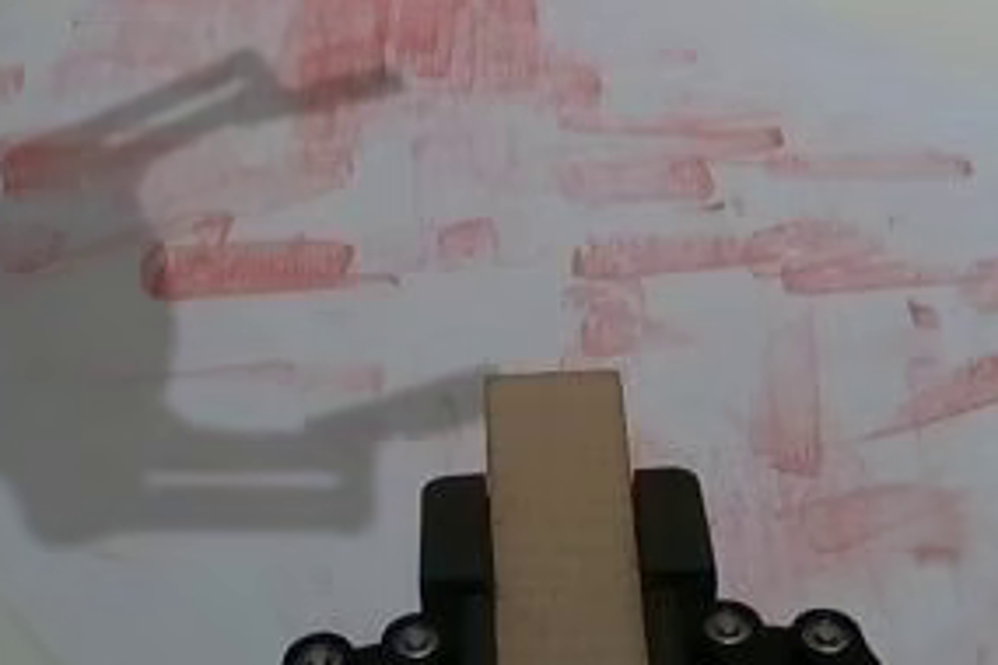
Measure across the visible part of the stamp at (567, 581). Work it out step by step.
Actual size ≈ 1.6 cm
Edge pixels: (491, 586), (637, 578)
Apparent size = sqrt((637 - 491)^2 + (586 - 578)^2) = 146 px
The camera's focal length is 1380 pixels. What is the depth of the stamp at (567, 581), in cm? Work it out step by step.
Distance from the camera = focal length * actual size / apparent size = 1380 * 1.6 / 146 = 15.1 cm
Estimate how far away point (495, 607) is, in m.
0.152
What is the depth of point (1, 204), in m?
0.288
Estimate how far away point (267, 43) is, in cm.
31.4
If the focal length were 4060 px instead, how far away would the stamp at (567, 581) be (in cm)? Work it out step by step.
Distance from the camera = focal length * actual size / apparent size = 4060 * 1.6 / 146 = 44.5 cm
